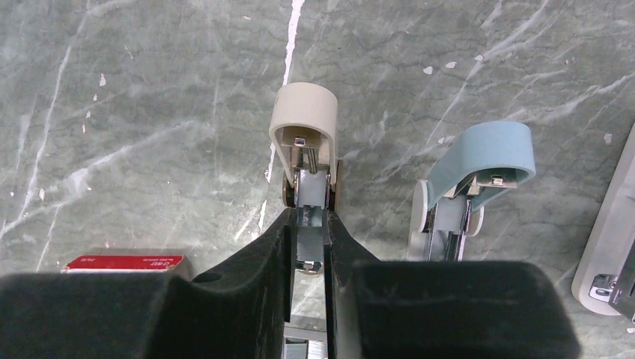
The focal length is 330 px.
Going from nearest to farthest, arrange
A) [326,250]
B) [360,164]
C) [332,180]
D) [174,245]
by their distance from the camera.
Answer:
1. [326,250]
2. [332,180]
3. [360,164]
4. [174,245]

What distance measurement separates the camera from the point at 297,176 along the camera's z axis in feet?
0.479

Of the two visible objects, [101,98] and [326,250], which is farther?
[101,98]

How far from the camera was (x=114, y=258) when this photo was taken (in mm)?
195

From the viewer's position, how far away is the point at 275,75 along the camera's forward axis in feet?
0.548

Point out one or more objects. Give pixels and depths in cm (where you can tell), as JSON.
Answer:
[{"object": "beige stapler", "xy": [303, 127]}, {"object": "blue stapler", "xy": [479, 176], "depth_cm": 10.7}]

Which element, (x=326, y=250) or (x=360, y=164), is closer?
(x=326, y=250)

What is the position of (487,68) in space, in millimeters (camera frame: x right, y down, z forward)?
(80, -53, 156)

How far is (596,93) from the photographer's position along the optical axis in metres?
0.154

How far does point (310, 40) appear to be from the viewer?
0.162 metres

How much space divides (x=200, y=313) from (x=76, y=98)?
19.6 centimetres

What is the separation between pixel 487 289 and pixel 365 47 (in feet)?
0.485

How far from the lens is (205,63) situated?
169mm

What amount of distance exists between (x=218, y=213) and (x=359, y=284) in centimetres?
16.3

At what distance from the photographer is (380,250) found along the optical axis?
18.1cm

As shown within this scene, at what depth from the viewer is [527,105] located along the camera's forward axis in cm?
15.8

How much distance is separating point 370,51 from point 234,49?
0.227 feet

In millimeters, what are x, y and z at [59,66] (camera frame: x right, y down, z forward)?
(-146, -61, 178)
